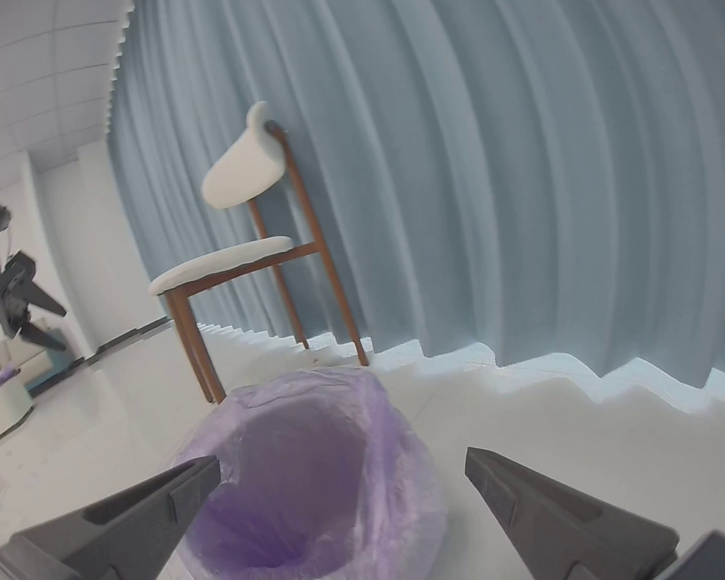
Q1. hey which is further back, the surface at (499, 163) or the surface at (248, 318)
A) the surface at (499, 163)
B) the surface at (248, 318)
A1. B

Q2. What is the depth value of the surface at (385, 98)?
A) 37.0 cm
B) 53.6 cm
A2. B

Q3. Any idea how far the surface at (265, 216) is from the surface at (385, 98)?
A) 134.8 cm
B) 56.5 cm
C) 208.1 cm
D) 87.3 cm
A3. B

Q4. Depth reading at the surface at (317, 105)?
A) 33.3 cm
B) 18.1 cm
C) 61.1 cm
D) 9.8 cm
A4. C

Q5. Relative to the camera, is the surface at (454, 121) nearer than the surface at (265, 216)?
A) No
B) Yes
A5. B

